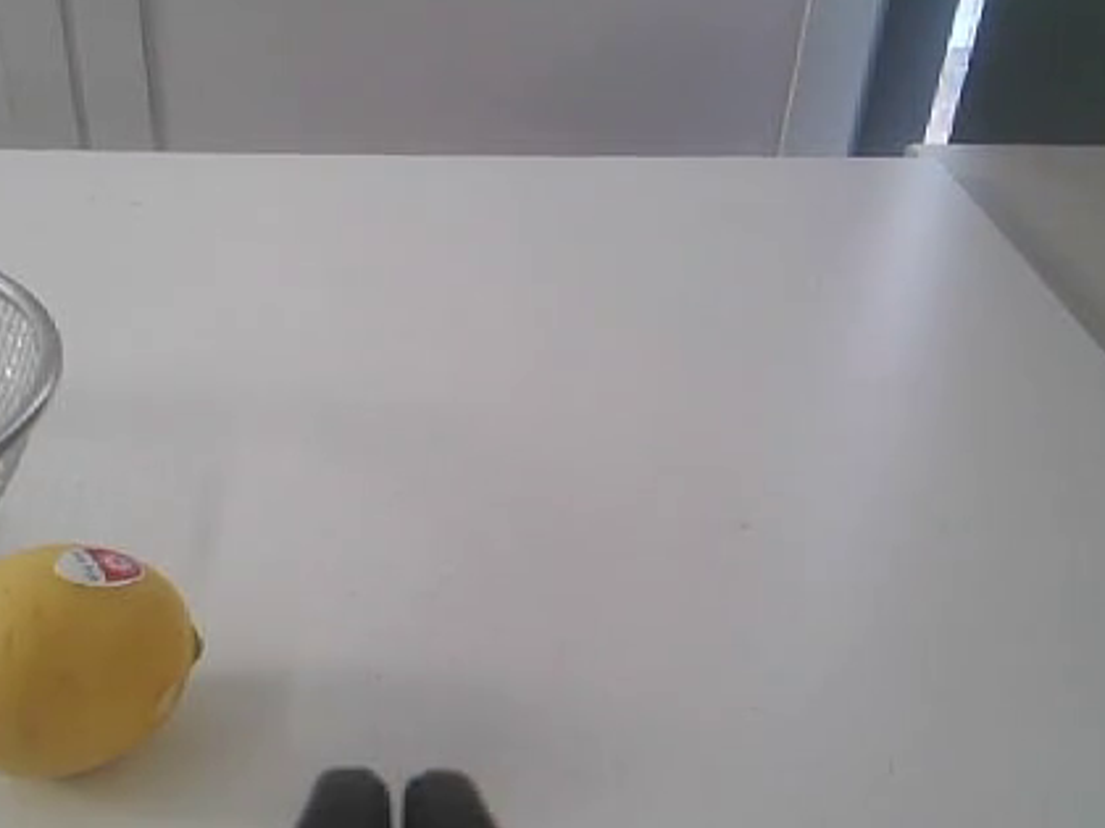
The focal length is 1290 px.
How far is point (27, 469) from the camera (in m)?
0.474
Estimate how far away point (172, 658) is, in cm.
34.4
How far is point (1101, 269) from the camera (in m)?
0.665
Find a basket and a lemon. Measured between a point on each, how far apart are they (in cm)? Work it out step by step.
Basket: pixel (30, 385), depth ≈ 39.3 cm
Lemon: pixel (61, 655), depth ≈ 32.1 cm
Offset across the image ≈ 8.0 cm
Depth offset = 39.3 − 32.1 = 7.2 cm
Straight-line distance = √(offset across the image² + depth offset²) = √(8.0² + 7.2²) = 10.8 cm
